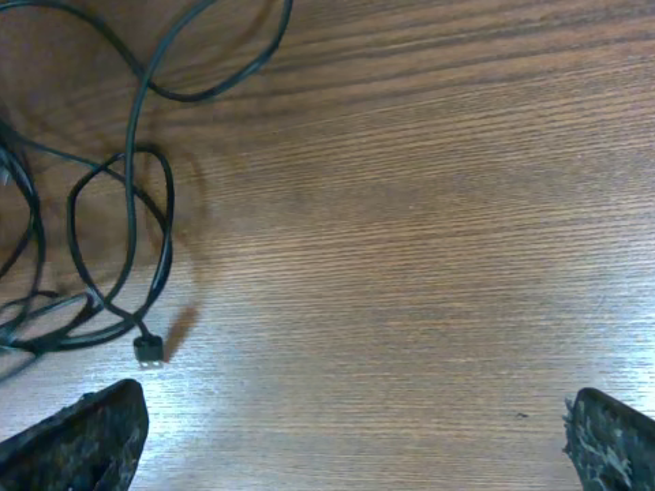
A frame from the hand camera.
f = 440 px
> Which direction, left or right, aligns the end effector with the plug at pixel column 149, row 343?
Left
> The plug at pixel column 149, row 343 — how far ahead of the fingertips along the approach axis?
Approximately 14.2 centimetres
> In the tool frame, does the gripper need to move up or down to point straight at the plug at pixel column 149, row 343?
Down
